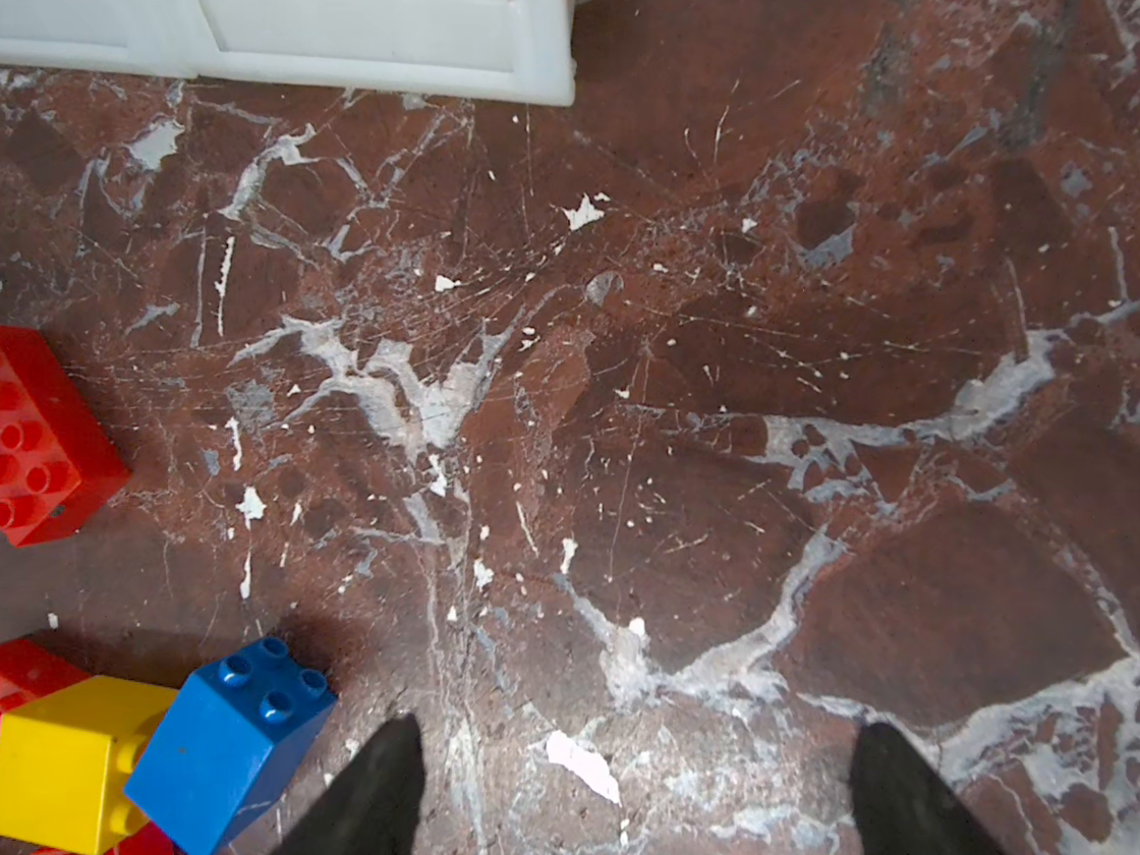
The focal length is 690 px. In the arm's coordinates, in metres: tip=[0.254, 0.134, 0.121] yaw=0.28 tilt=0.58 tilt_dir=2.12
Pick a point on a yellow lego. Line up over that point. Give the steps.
Yellow lego: at (72, 743)
Going straight down, the gripper lands at: (687, 574)
Gap right in the picture ≈ -0.175 m
Gap up in the picture ≈ -0.043 m
Picture right, in the arm's axes = (cos(yaw), sin(yaw)) = (cos(0.28), sin(0.28)) = (0.961, 0.276)
Picture up, in the arm's axes = (-sin(yaw), cos(yaw)) = (-0.276, 0.961)
Move = gap right × picture right + gap up × picture up = -0.175 × (0.961, 0.276) + (-0.043) × (-0.276, 0.961) = (-0.156, -0.090) m
Goal = tip + move = (0.254, 0.134) + (-0.156, -0.090) = (0.098, 0.044) m
Distance to move = √((-0.156)² + (-0.090)²) = 0.180 m
Lined up to begin with (within 0.02 m)? 0.180 ≥ 0.02, so no
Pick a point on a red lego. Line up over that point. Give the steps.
Red lego: at (24, 438)
Going straight down, the gripper lands at: (687, 574)
Gap right in the picture ≈ -0.207 m
Gap up in the picture ≈ 0.039 m
Picture right, in the arm's axes = (cos(yaw), sin(yaw)) = (cos(0.28), sin(0.28)) = (0.961, 0.276)
Picture up, in the arm's axes = (-sin(yaw), cos(yaw)) = (-0.276, 0.961)
Move = gap right × picture right + gap up × picture up = -0.207 × (0.961, 0.276) + 0.039 × (-0.276, 0.961) = (-0.210, -0.020) m
Goal = tip + move = (0.254, 0.134) + (-0.210, -0.020) = (0.044, 0.114) m
Distance to move = √((-0.210)² + (-0.020)²) = 0.211 m
Lined up to begin with (within 0.02 m)? 0.211 ≥ 0.02, so no
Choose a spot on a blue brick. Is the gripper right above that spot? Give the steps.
Blue brick: at (235, 734)
Going straight down, the gripper lands at: (687, 574)
Gap right in the picture ≈ -0.122 m
Gap up in the picture ≈ -0.038 m
Picture right, in the arm's axes = (cos(yaw), sin(yaw)) = (cos(0.28), sin(0.28)) = (0.961, 0.276)
Picture up, in the arm's axes = (-sin(yaw), cos(yaw)) = (-0.276, 0.961)
Move = gap right × picture right + gap up × picture up = -0.122 × (0.961, 0.276) + (-0.038) × (-0.276, 0.961) = (-0.107, -0.070) m
Goal = tip + move = (0.254, 0.134) + (-0.107, -0.070) = (0.147, 0.064) m
Distance to move = √((-0.107)² + (-0.070)²) = 0.128 m
Lined up (within 0.02 m)? 0.128 ≥ 0.02, so no
